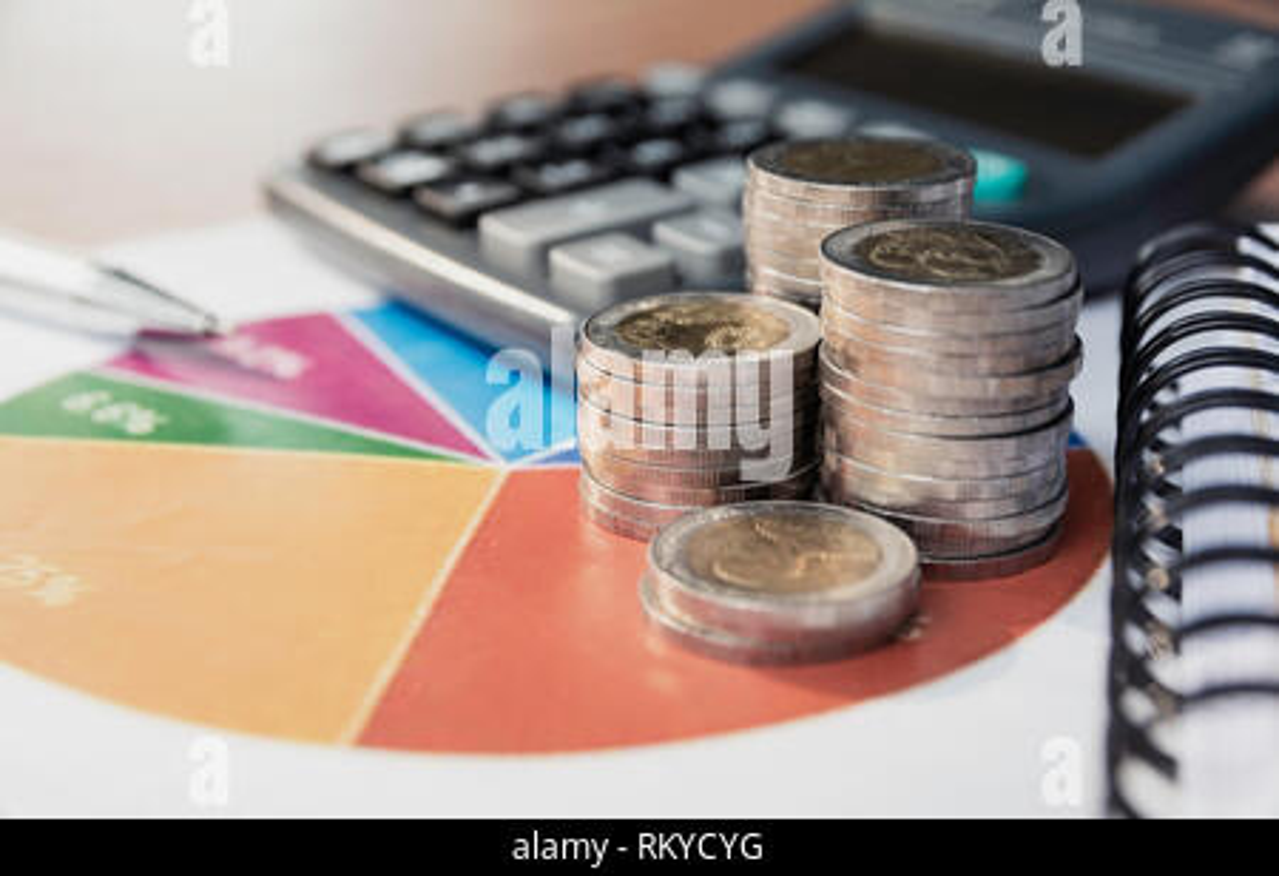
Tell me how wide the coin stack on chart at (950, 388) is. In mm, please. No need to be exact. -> 26
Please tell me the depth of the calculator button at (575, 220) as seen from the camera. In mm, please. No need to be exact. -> 327
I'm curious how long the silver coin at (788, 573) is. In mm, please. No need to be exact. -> 26
